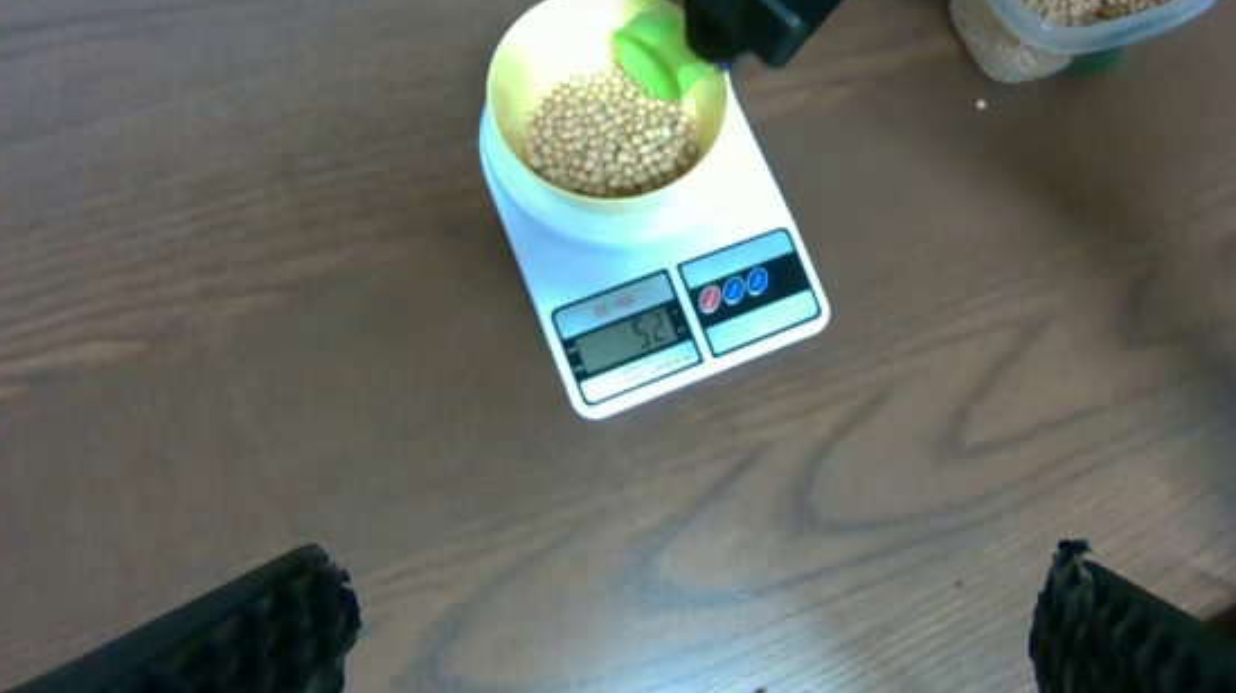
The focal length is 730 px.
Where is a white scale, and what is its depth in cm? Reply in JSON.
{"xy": [678, 293], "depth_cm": 40.1}
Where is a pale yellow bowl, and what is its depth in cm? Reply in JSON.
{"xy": [552, 48], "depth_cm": 37.9}
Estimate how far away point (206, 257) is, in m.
0.397
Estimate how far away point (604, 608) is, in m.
0.373
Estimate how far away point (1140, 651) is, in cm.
7.5
